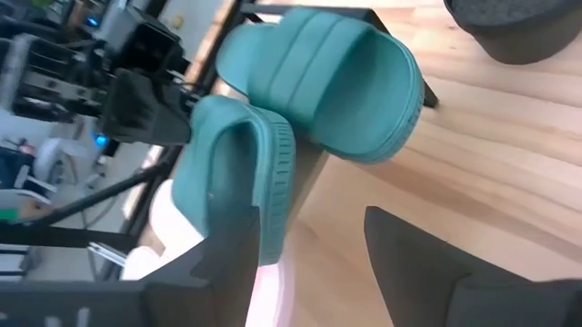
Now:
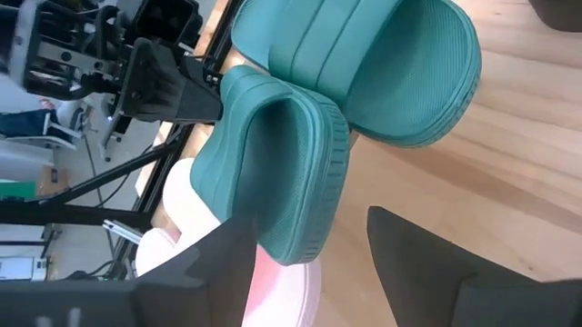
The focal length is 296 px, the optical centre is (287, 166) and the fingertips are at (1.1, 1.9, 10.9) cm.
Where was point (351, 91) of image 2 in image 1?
[317, 116]
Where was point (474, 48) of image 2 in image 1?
[416, 79]
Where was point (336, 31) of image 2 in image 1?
[304, 65]
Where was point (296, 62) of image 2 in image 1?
[271, 91]
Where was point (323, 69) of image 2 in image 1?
[293, 97]
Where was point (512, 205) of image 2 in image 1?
[474, 217]
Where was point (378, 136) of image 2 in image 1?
[343, 155]
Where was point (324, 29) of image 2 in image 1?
[294, 63]
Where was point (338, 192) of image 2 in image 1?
[288, 198]
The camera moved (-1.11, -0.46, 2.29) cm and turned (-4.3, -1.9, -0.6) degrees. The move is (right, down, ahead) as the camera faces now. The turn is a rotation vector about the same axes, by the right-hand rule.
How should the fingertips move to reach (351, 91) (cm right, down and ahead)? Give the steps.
Match in image 1: (317, 116)
Lens distortion: small
Corrected for the turn = (317, 116) rotated by (4.3, 1.9, 0.6) degrees = (328, 93)
Shift in x = 328 - 351 = -23 px
Pixels from centre = 328 - 287 = 41 px
Depth = (focal length · move right - pixels from centre · move ahead) / shift = (296 · (-1.11) - 41 · 2.29) / (-23) = (-328.56 - 93.89) / (-23) = -422.45 / (-23) = 18.4 cm
Right of the camera = (x - centre x) · depth / focal length = (351 - 287) · 18.4 / 296 = 4.0 cm
Down from the camera = (y - centre y) · depth / focal length = (91 - 166) · 18.4 / 296 = -4.7 cm
From the fingertips = (right, down, depth) - fingertips = (4.0, -4.7, 18.4) - (1.1, 1.9, 10.9) = (2.9, -6.6, 7.5) cm
Between the fingers? no
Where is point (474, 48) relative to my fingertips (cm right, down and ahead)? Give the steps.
Match in image 1: (416, 79)
Lens distortion: small
Corrected for the turn = (416, 79) rotated by (4.3, 1.9, 0.6) degrees = (432, 54)
Shift in x = 432 - 474 = -42 px
Pixels from centre = 432 - 287 = 145 px
Depth = (focal length · move right - pixels from centre · move ahead) / shift = (296 · (-1.11) - 145 · 2.29) / (-42) = (-328.56 - 332.05) / (-42) = -660.61 / (-42) = 15.7 cm
Right of the camera ≈ 10.0 cm
Down from the camera ≈ -6.4 cm
From the fingertips = (right, down, depth) - fingertips = (10.0, -6.4, 15.7) - (1.1, 1.9, 10.9) = (8.9, -8.3, 4.8) cm
Between the fingers? no
